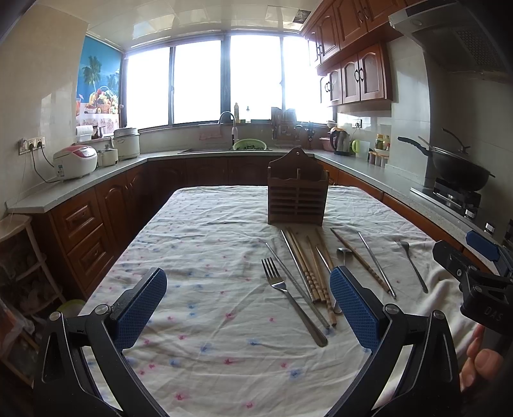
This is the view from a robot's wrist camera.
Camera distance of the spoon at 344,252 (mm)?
355 mm
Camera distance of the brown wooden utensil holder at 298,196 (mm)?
458 mm
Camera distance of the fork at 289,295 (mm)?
269 mm
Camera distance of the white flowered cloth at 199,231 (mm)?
451 mm
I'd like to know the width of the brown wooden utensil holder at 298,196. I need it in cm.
14.5 cm
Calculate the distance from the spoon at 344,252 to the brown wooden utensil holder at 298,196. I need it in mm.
172 mm
